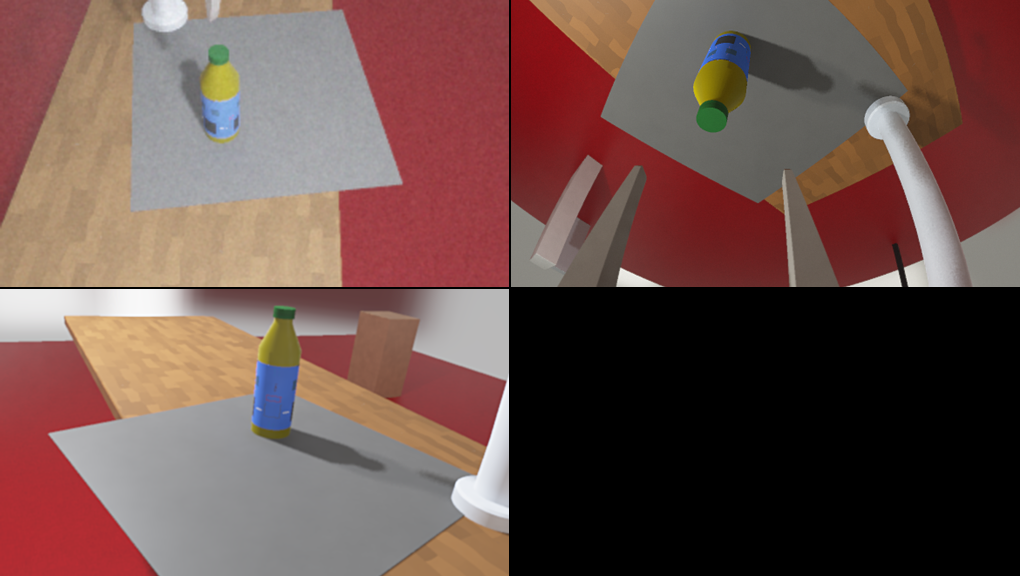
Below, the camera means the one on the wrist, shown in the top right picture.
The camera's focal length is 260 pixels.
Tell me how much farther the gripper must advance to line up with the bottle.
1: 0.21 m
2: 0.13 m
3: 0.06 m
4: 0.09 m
2
